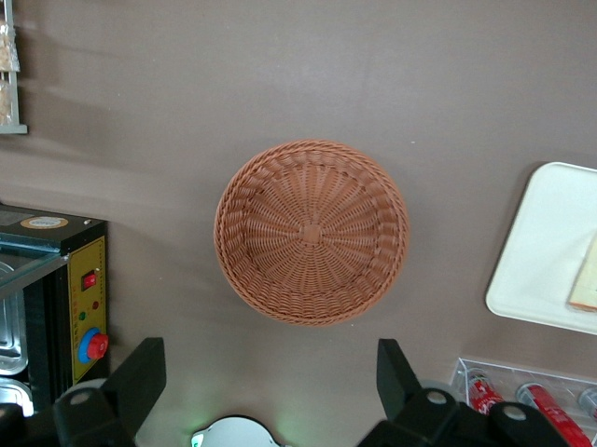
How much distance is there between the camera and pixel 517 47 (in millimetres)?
510

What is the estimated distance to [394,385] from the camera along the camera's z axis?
120 millimetres

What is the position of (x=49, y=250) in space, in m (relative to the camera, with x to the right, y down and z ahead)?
(-0.344, 0.031, 0.492)

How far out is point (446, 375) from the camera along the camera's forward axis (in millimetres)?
659

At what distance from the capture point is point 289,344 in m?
0.65

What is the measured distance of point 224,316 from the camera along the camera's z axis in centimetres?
64.3

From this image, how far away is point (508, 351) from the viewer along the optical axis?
2.101ft

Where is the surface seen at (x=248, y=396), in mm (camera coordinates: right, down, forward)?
(-100, 320, 687)

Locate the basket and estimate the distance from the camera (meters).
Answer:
[312, 231], 0.584 meters

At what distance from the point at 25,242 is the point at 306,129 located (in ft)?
1.40

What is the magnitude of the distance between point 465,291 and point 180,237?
491 millimetres

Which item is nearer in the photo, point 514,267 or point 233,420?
point 514,267

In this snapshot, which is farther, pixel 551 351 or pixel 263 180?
pixel 551 351

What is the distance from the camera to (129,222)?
0.60m

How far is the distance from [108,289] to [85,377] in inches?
5.96

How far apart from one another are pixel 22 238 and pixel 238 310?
334 mm

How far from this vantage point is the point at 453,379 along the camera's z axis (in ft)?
2.16

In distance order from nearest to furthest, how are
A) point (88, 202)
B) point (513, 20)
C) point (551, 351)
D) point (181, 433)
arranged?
point (513, 20) < point (88, 202) < point (551, 351) < point (181, 433)
